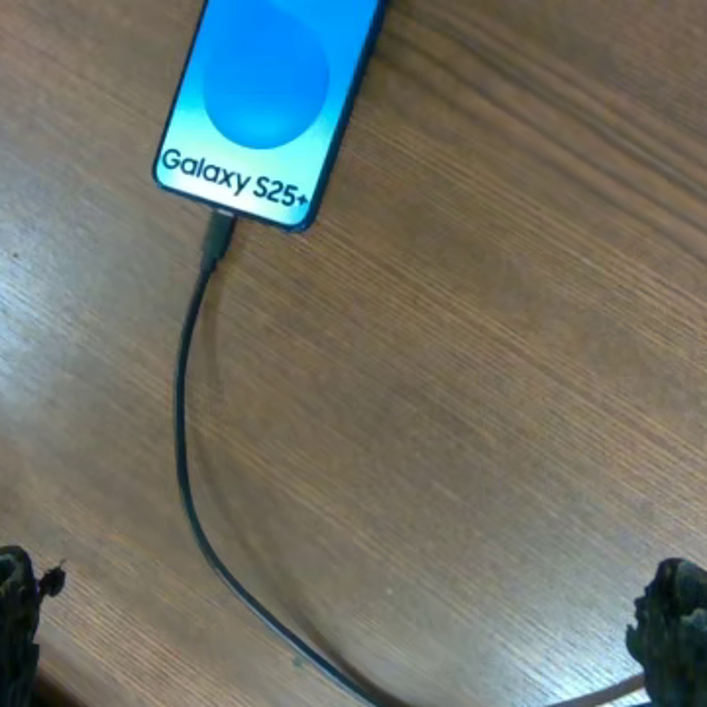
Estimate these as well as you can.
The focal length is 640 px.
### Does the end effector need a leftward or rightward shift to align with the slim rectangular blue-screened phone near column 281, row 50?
left

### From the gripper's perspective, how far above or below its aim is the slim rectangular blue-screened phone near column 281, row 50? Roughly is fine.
up 8 centimetres

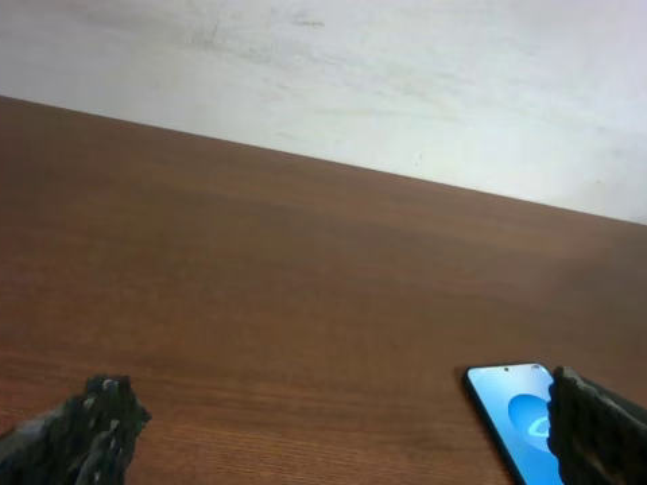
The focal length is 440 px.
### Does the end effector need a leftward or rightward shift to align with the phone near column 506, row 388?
right

